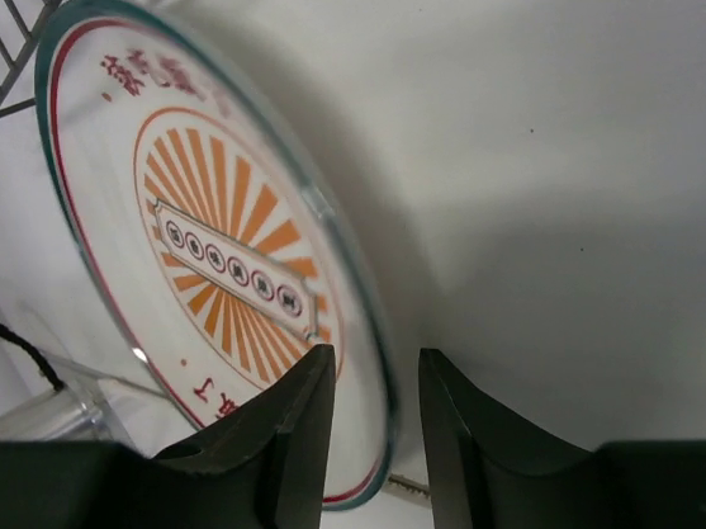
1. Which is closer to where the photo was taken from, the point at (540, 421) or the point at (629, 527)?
The point at (629, 527)
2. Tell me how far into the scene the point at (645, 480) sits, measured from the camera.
3 centimeters
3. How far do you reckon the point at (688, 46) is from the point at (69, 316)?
44 centimeters
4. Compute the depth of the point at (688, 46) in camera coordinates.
8 centimeters
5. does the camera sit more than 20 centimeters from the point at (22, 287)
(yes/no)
Yes
